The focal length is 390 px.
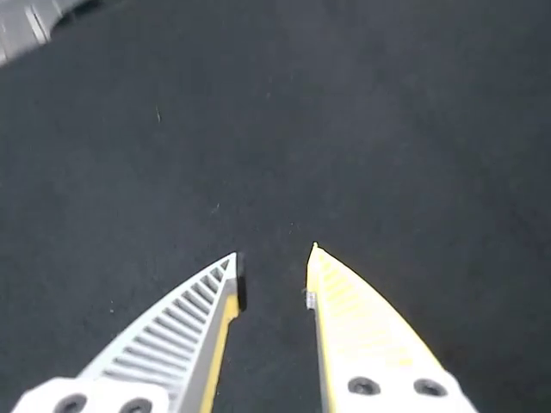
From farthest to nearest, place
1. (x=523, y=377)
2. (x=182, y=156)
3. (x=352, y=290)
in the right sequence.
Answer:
(x=182, y=156) > (x=523, y=377) > (x=352, y=290)

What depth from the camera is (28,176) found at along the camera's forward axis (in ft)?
0.782

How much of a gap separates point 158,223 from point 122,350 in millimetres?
139

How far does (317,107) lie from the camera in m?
0.232

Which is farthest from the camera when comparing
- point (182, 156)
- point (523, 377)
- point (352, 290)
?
point (182, 156)

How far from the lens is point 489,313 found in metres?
0.191

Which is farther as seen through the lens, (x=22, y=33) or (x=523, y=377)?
(x=22, y=33)

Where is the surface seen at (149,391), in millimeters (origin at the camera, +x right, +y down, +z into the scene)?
(-21, 35, 72)

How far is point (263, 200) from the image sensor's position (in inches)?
8.63

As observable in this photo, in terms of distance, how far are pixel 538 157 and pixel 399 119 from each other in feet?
0.242

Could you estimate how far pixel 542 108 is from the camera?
0.703ft

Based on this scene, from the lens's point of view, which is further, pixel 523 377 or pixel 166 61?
pixel 166 61

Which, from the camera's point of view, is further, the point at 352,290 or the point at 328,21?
the point at 328,21

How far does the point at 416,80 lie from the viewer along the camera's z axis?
0.228m

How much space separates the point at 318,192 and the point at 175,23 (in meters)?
0.150

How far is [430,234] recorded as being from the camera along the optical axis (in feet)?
0.671

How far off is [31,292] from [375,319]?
0.652 ft

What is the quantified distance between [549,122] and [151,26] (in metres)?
0.247

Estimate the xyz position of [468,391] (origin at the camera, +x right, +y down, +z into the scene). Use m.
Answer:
(0.094, 0.088, 0.183)

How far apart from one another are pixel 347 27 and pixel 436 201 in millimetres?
120

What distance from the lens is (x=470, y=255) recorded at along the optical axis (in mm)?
199

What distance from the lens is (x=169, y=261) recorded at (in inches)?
8.45

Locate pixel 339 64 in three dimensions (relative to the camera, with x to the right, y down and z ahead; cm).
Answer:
(4.4, -8.3, 23.7)
